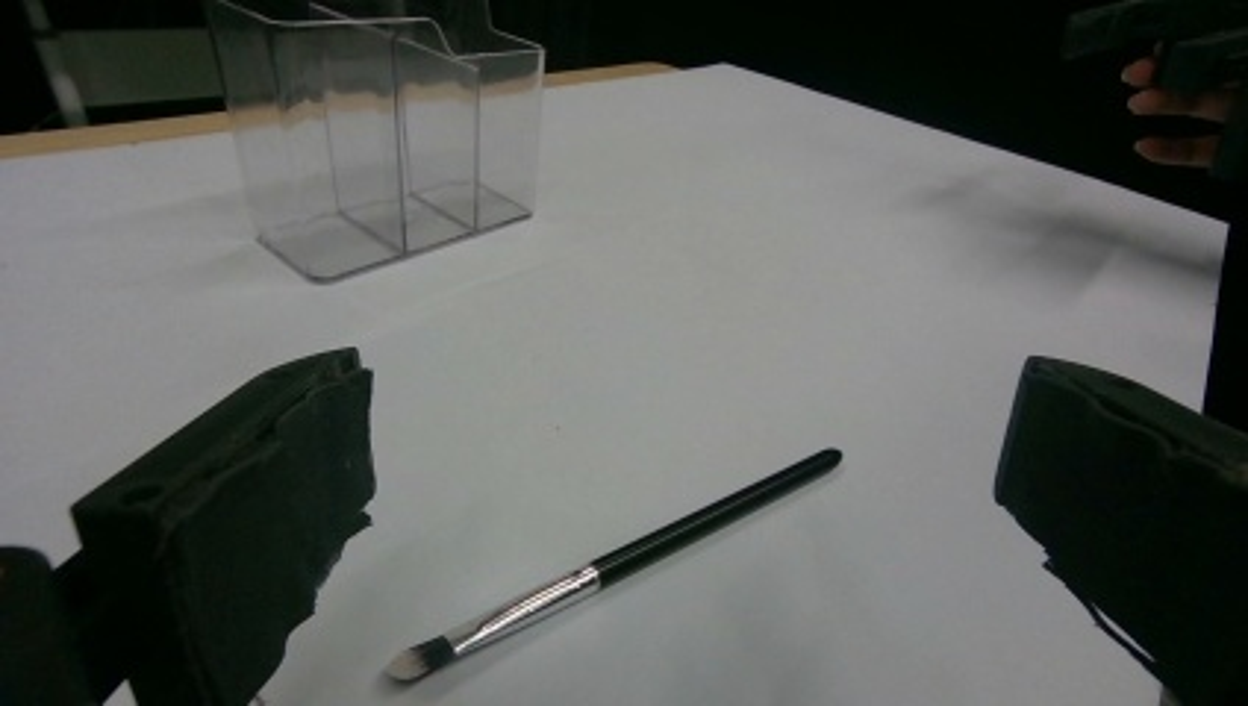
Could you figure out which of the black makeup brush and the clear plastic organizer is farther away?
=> clear plastic organizer
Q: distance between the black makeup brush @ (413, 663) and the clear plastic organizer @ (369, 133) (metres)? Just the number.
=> 0.200
